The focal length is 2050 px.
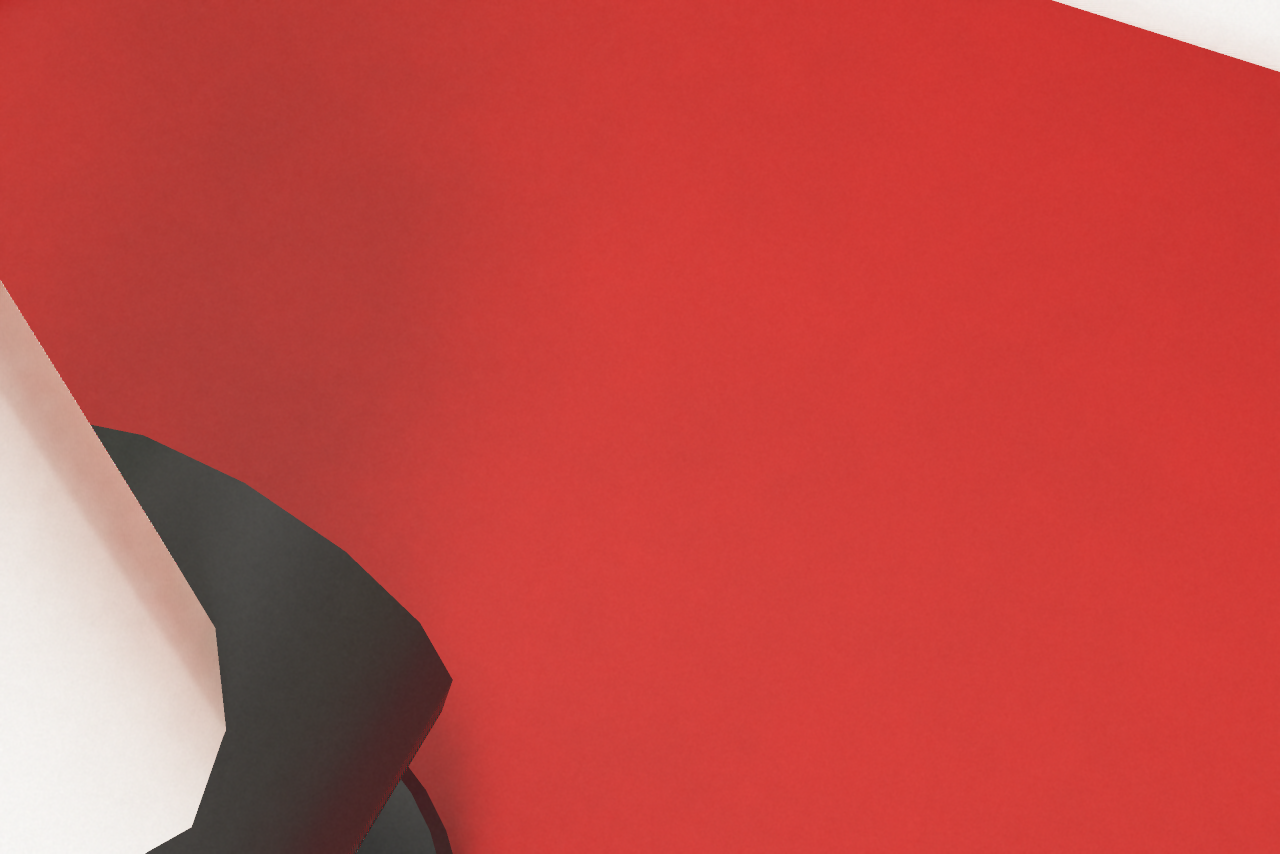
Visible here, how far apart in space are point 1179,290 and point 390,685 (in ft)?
1.087

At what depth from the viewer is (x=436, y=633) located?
586 mm

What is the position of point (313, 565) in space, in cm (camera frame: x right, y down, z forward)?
(-6.5, 2.7, 40.6)

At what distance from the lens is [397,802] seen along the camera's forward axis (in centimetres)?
52.4

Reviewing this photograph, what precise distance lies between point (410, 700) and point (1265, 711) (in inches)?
10.54

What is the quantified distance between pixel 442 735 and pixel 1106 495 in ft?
0.681

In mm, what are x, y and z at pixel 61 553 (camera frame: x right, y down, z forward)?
(-91, 20, 322)

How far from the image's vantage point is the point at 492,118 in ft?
2.234

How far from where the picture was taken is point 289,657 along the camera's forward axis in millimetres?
400

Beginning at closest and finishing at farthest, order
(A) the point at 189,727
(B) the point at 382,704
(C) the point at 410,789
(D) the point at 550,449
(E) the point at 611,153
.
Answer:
(A) the point at 189,727
(B) the point at 382,704
(C) the point at 410,789
(D) the point at 550,449
(E) the point at 611,153

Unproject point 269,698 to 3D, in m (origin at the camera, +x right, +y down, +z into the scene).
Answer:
(-0.072, 0.052, 0.396)

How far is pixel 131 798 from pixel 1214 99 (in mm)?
461

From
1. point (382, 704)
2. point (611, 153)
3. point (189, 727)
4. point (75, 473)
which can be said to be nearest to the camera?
point (75, 473)

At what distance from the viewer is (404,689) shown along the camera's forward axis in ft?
1.389

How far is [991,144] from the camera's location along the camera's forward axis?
675 mm

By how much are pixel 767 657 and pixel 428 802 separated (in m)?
0.110

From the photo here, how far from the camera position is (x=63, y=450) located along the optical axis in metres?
0.322

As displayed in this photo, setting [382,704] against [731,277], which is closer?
[382,704]

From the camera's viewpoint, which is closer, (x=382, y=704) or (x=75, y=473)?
(x=75, y=473)

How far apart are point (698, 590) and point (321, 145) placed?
0.203 meters

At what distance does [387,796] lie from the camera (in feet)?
1.453

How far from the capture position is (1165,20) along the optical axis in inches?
6.21

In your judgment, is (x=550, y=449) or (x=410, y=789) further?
(x=550, y=449)
